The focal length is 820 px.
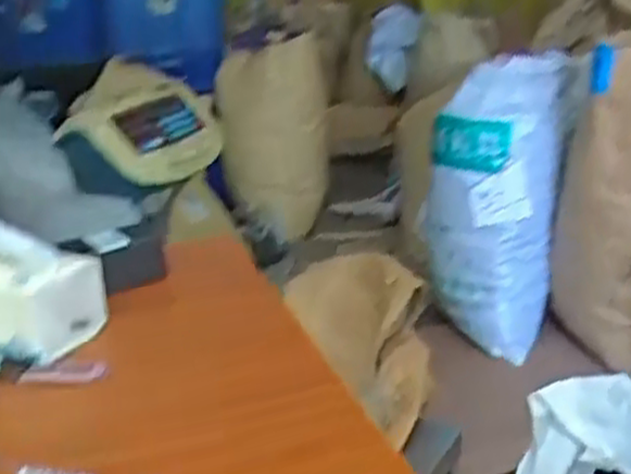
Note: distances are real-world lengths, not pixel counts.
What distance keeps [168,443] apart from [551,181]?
49.00 inches

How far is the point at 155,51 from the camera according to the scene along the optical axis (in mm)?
2082

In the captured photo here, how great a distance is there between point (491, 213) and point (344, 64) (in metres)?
1.249

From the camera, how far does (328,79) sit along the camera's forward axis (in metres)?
2.580

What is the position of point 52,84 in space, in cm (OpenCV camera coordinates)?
(-73.5, -42.7, 227.6)

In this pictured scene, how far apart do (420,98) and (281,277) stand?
615 mm

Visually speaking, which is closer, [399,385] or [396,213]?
[399,385]

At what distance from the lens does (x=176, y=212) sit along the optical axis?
131.0 cm

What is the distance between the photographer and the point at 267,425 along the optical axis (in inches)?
22.77

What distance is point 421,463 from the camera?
1285 millimetres

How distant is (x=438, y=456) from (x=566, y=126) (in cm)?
71.5

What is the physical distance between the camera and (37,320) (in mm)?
672

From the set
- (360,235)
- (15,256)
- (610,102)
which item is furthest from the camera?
(360,235)

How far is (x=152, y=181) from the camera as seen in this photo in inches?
46.91

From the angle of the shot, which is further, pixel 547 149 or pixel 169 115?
pixel 547 149

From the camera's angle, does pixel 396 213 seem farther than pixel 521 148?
Yes

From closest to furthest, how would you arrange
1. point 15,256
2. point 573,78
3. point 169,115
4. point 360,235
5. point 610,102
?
point 15,256 → point 169,115 → point 610,102 → point 573,78 → point 360,235

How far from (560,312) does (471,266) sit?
22.1 cm

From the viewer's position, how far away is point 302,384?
0.620 m

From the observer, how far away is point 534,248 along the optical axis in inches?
65.79

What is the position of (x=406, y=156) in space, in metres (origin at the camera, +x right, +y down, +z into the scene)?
(0.242, -0.215, 2.196)

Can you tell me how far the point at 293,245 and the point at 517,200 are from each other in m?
0.841

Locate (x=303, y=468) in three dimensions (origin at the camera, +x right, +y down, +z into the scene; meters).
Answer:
(-0.008, 0.149, 0.531)
